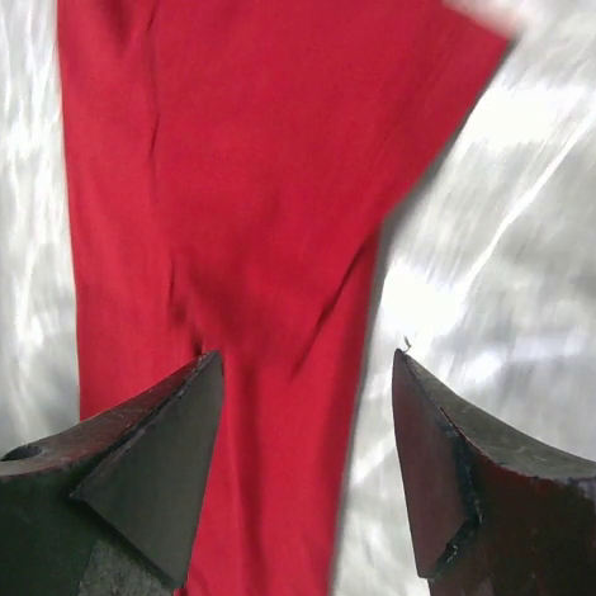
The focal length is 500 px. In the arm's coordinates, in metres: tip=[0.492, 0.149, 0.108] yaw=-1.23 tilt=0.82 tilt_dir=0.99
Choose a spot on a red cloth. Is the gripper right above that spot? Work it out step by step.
Red cloth: at (246, 138)
Spot straight below the gripper: (423, 301)
Offset right in the image ~ -0.090 m
Offset up in the image ~ 0.072 m
Image right, in the arm's axes = (cos(yaw), sin(yaw)) = (cos(-1.23), sin(-1.23)) = (0.334, -0.942)
Image up, in the arm's axes = (-sin(yaw), cos(yaw)) = (0.942, 0.334)
Move = offset right * image right + offset up * image up = -0.090 * (0.334, -0.942) + 0.072 * (0.942, 0.334) = (0.038, 0.109) m
New position = tip + move = (0.492, 0.149) + (0.038, 0.109) = (0.530, 0.258) m
Length of the move = sqrt(0.038**2 + 0.109**2) = 0.115 m
Lined up (within 0.02 m)? 0.115 >= 0.02, so no
